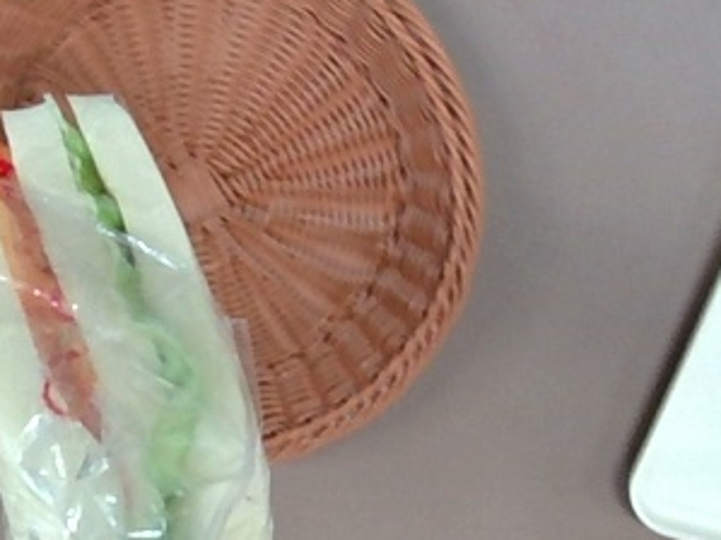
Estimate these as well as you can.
How far away does the spot at pixel x=85, y=189 sit from the point where this was shot in inches? Leave out the unit.
7.9

The spot at pixel x=642, y=529 closer than the spot at pixel x=230, y=449? (yes/no)
No

How far does the spot at pixel x=642, y=189 lie from the point of view of this shot in inches? Leave out the unit.
20.4

Let me check the distance from the spot at pixel x=659, y=382 to the spot at pixel x=642, y=529. Use inches. Leave out the unit.
3.9

